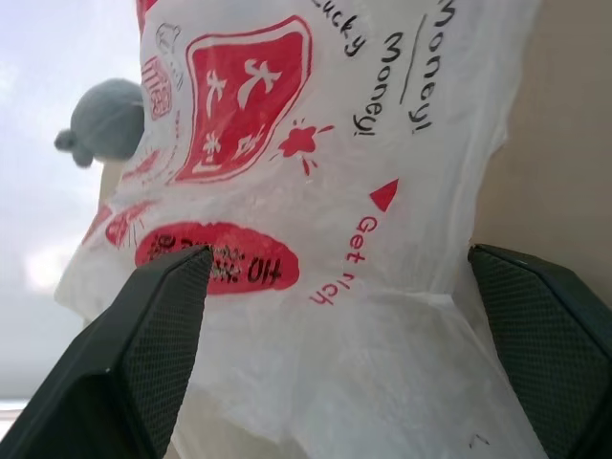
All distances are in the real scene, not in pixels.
**Question:** How far would I have to move to get from the point at (316, 293) to the point at (351, 241) in a straight line? A rough figure will do.
**Answer:** 2cm

**Question:** How far would I have to move to get from the point at (147, 418) to the point at (472, 255) in a straight line? A rough figure will do.
**Answer:** 8cm

**Question:** How far would I have to move to get from the point at (339, 239) to the point at (157, 42) in a straight line? A rough figure will do.
**Answer:** 18cm

